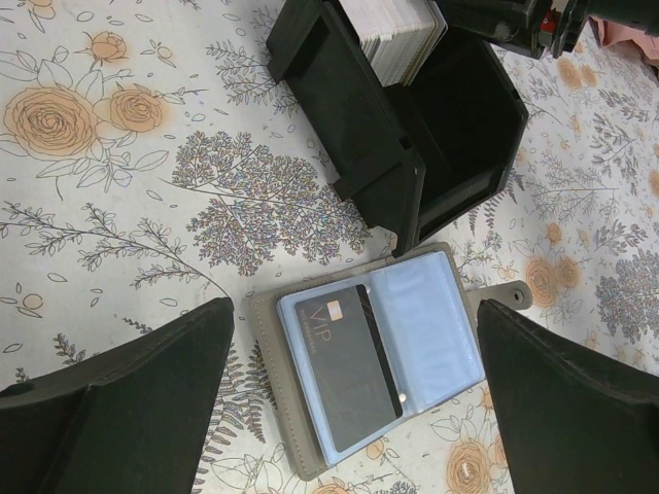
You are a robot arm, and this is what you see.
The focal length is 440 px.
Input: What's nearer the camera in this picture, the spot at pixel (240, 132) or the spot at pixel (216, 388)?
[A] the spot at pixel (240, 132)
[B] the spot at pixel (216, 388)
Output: [B] the spot at pixel (216, 388)
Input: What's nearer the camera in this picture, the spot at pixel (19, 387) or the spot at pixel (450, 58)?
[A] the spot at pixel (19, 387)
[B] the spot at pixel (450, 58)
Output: [A] the spot at pixel (19, 387)
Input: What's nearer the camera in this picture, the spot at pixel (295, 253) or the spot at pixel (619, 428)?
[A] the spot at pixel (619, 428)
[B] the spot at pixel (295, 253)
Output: [A] the spot at pixel (619, 428)
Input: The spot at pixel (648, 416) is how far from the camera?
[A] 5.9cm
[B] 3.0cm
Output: [A] 5.9cm
